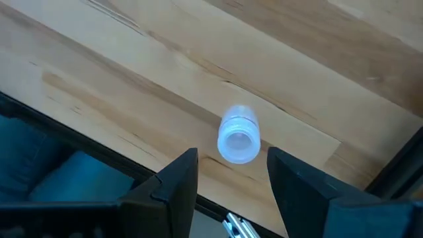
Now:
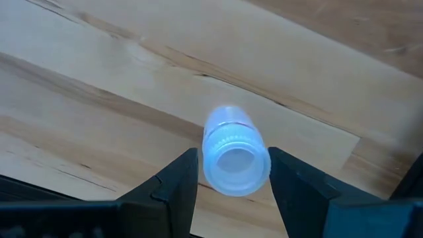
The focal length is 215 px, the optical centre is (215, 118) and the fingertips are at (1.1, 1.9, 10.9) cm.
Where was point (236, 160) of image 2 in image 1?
[238, 139]
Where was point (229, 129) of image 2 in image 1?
[237, 120]
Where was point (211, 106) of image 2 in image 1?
[229, 104]
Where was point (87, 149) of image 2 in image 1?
[140, 123]
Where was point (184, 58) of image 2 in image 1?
[215, 68]
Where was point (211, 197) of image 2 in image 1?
[220, 169]
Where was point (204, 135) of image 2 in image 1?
[221, 123]
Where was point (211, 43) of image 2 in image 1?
[235, 60]
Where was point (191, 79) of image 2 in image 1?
[218, 83]
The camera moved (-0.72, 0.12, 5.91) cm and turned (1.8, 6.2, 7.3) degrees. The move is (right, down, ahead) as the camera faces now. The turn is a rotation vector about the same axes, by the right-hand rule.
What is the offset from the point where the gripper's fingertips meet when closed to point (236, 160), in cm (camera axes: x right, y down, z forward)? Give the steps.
Match in image 1: (238, 139)
Lens distortion: small
Corrected for the turn = (238, 139) rotated by (-1.8, -6.2, -7.3) degrees = (218, 144)
Disparity in x = 218 - 236 = -18 px
Pixels from centre = 218 - 215 = 3 px
Depth = (focal length · move right - pixels from centre · move ahead) / disparity = (215 · (-0.72) - 3 · 5.91) / (-18) = (-154.8 - 17.73) / (-18) = -172.53 / (-18) = 9.6 cm
Right of the camera = (x - centre x) · depth / focal length = (236 - 215) · 9.6 / 215 = 0.9 cm
Down from the camera = (y - centre y) · depth / focal length = (160 - 118) · 9.6 / 215 = 1.9 cm
Offset = (right, down, depth) - fingertips = (0.9, 1.9, 9.6) - (1.1, 1.9, 10.9) = (-0.2, 0.0, -1.3) cm
Is that point where the fingertips would close? yes
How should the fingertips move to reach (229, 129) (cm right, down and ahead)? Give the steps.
Match in image 1: (237, 120)
Lens distortion: small
Corrected for the turn = (237, 120) rotated by (-1.8, -6.2, -7.3) degrees = (214, 125)
Disparity in x = 214 - 229 = -15 px
Pixels from centre = 214 - 215 = -1 px
Depth = (focal length · move right - pixels from centre · move ahead) / disparity = (215 · (-0.72) - (-1) · 5.91) / (-15) = (-154.8 - (-5.91)) / (-15) = -148.89 / (-15) = 9.9 cm
Right of the camera = (x - centre x) · depth / focal length = (229 - 215) · 9.9 / 215 = 0.6 cm
Down from the camera = (y - centre y) · depth / focal length = (129 - 118) · 9.9 / 215 = 0.5 cm
Offset = (right, down, depth) - fingertips = (0.6, 0.5, 9.9) - (1.1, 1.9, 10.9) = (-0.5, -1.4, -1.0) cm
Is that point where the fingertips would close? maybe
